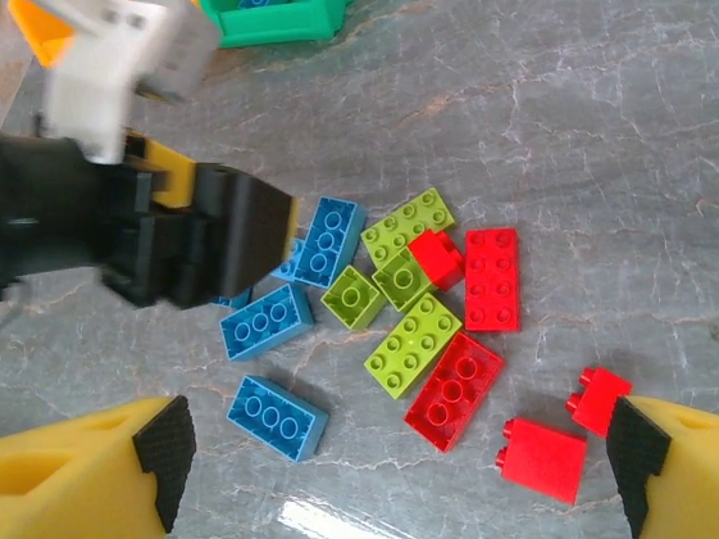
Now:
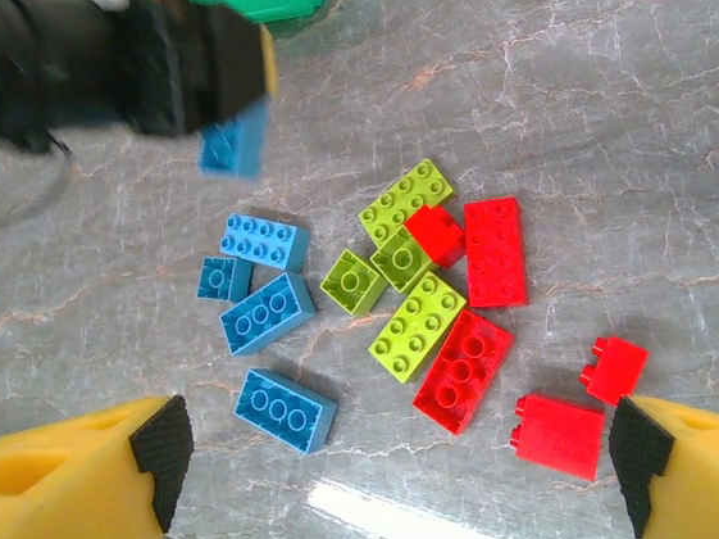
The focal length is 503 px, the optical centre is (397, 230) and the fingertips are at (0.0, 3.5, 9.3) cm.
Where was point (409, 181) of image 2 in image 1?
[413, 207]
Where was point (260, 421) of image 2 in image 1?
[252, 427]
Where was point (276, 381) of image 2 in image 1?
[270, 389]
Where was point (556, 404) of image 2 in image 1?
[542, 429]
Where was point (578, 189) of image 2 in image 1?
[575, 225]
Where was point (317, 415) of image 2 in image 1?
[309, 424]
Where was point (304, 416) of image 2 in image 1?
[296, 425]
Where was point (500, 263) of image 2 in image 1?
[497, 290]
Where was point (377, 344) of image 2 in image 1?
[373, 359]
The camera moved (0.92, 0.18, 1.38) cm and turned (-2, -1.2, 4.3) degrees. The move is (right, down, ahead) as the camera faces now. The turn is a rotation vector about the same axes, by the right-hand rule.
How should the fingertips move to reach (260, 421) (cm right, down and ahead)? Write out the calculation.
Same point in image 1: (252, 427)
Lens distortion: small
With the camera's turn undone = (252, 427) rotated by (2, 1.2, -4.3) degrees = (279, 416)
Shift in x = 279 - 260 = 19 px
Pixels from centre = 279 - 397 = -118 px
Depth = (focal length × move right - pixels from centre × move ahead) / shift = (503 × 0.92 - (-118) × 1.38) / 19 = (462.76 - (-162.84)) / 19 = 625.6 / 19 = 32.9 cm
Right of the camera = (x - centre x) × depth / focal length = (260 - 397) × 32.9 / 503 = -9.0 cm
Down from the camera = (y - centre y) × depth / focal length = (421 - 230) × 32.9 / 503 = 12.5 cm
From the fingertips = (right, down, depth) - fingertips = (-9.0, 12.5, 32.9) - (0.0, 3.5, 9.3) = (-9.0, 9.0, 23.6) cm
Between the fingers? no
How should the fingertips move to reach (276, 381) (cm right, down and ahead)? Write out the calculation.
Same point in image 1: (270, 389)
Lens distortion: small
With the camera's turn undone = (270, 389) rotated by (2, 1.2, -4.3) degrees = (294, 378)
Shift in x = 294 - 276 = 18 px
Pixels from centre = 294 - 397 = -103 px
Depth = (focal length × move right - pixels from centre × move ahead) / shift = (503 × 0.92 - (-103) × 1.38) / 18 = (462.76 - (-142.14)) / 18 = 604.9 / 18 = 33.6 cm
Right of the camera = (x - centre x) × depth / focal length = (276 - 397) × 33.6 / 503 = -8.1 cm
Down from the camera = (y - centre y) × depth / focal length = (381 - 230) × 33.6 / 503 = 10.1 cm
From the fingertips = (right, down, depth) - fingertips = (-8.1, 10.1, 33.6) - (0.0, 3.5, 9.3) = (-8.1, 6.6, 24.3) cm
Between the fingers? no
